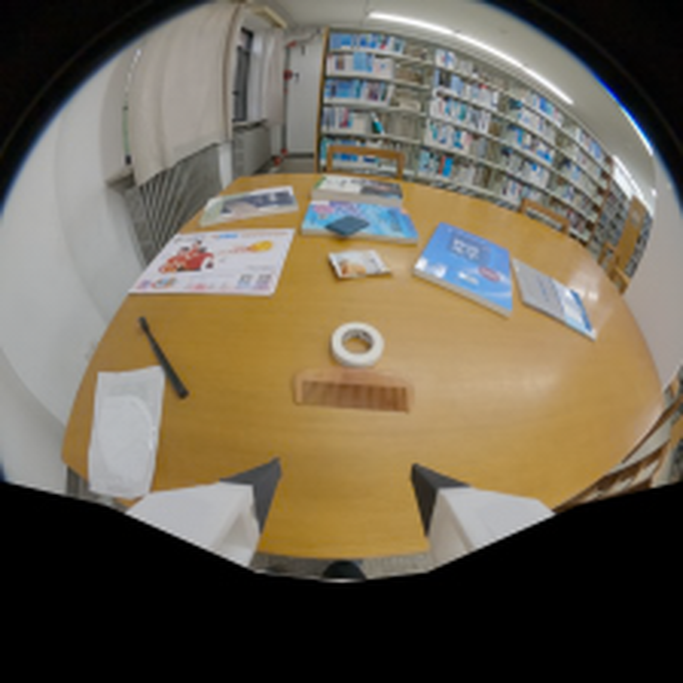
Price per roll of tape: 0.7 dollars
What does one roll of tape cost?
0.7 dollars
What's the camera's distance to the wooden desk at pixel column 504, row 397?
~30.9 cm.
Could you figure out which of the comb at pixel column 352, row 394 and the spot at column 400, row 138 is farther away?
The spot at column 400, row 138.
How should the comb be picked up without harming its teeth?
Grip it by its solid spine
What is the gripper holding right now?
Nothing, its jaws are empty
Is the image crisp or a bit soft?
A bit soft and blurry
